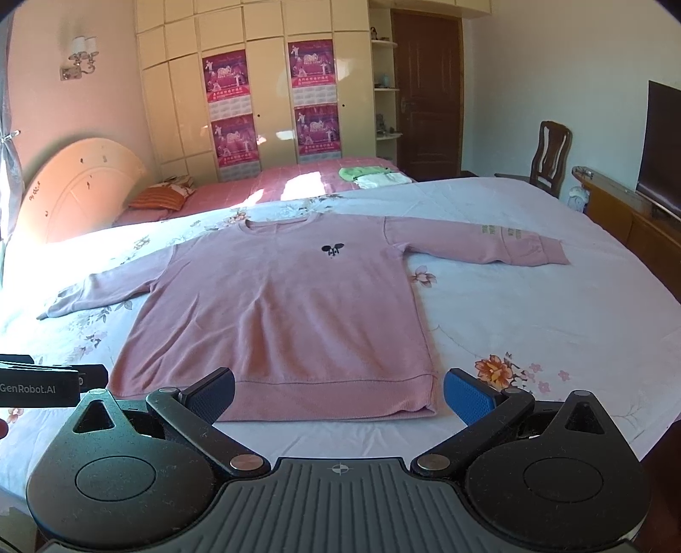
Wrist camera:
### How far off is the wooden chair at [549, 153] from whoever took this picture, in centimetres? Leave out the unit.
207

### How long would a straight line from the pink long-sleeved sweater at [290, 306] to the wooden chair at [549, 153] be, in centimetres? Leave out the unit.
271

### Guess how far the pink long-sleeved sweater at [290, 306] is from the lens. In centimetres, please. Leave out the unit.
50

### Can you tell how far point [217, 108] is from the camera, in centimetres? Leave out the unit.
232

